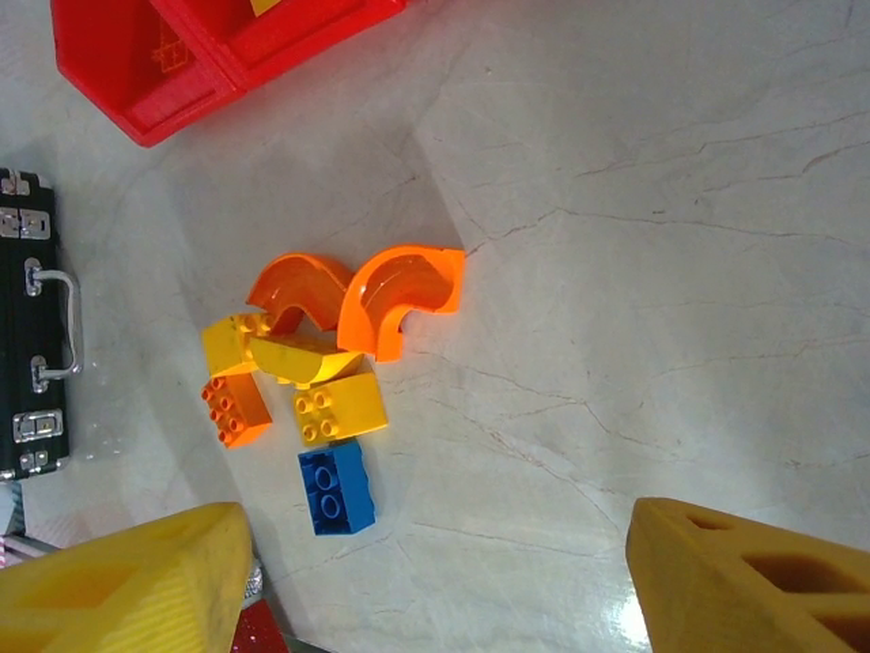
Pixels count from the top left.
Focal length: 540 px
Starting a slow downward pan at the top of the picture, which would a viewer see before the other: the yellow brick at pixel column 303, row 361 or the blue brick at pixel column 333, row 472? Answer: The yellow brick.
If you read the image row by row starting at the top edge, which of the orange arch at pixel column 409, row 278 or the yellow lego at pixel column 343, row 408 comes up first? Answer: The orange arch.
